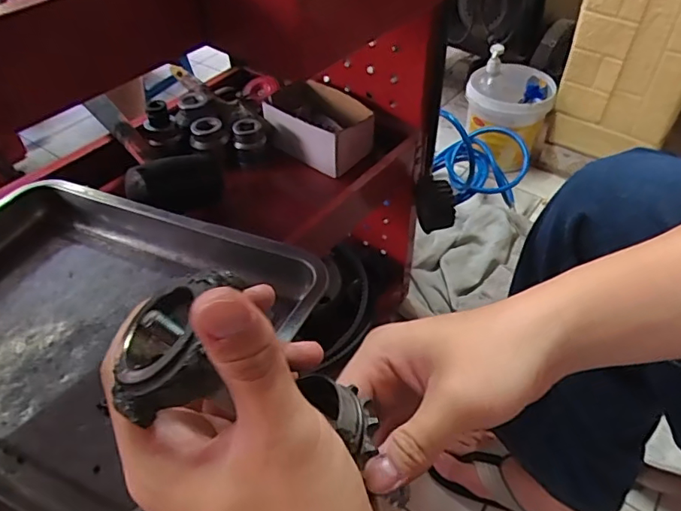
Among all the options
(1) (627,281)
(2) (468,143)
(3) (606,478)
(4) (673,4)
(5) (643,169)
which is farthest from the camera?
(2) (468,143)

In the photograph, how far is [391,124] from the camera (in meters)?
0.735

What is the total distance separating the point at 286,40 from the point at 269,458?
0.846 ft

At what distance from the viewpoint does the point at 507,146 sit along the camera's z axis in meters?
1.225

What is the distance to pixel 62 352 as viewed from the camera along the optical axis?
0.461m

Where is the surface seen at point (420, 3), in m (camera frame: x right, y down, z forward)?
(0.062, -0.195, 0.403)

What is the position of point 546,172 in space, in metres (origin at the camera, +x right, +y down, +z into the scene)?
(0.503, -0.203, 1.272)

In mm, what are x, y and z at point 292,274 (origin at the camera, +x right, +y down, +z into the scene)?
(-45, 18, 490)

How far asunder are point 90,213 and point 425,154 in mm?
433

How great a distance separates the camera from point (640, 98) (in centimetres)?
107.6

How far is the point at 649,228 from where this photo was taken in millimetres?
377

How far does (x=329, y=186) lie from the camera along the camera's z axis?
2.373ft

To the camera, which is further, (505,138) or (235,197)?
(505,138)

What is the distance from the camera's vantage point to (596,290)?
0.284 metres

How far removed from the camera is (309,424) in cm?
18.0

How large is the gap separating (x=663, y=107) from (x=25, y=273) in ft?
3.804

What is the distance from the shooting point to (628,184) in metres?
0.405

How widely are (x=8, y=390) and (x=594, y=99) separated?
1.178 metres

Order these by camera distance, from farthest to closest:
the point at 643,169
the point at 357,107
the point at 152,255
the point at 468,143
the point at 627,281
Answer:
the point at 468,143 → the point at 357,107 → the point at 152,255 → the point at 643,169 → the point at 627,281

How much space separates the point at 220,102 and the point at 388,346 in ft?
1.856

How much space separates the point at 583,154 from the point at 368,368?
1138mm

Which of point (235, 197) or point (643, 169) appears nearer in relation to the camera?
point (643, 169)
